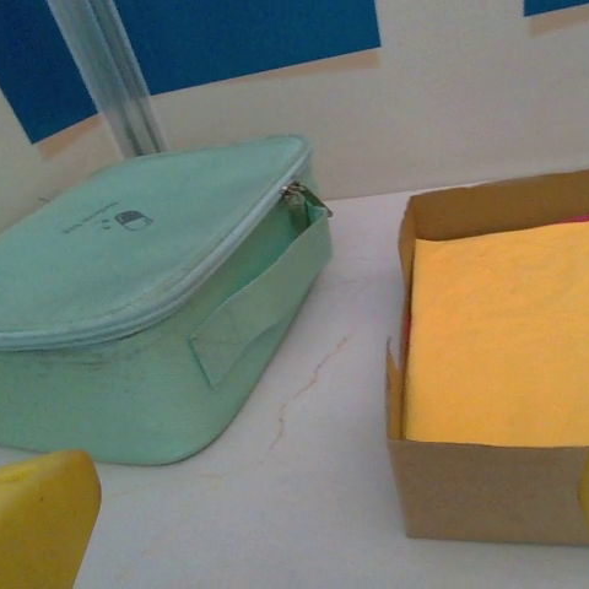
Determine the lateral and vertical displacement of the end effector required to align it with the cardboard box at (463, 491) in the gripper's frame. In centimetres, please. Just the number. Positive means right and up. [4.5, -6.2]
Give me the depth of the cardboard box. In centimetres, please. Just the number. 16.6
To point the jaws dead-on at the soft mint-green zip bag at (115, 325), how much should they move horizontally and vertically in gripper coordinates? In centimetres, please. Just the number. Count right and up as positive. [-9.4, -3.0]
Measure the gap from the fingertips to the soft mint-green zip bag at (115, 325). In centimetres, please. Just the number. 14.8
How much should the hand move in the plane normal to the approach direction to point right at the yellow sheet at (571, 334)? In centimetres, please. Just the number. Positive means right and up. [11.6, -4.8]
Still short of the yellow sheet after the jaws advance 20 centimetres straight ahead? no
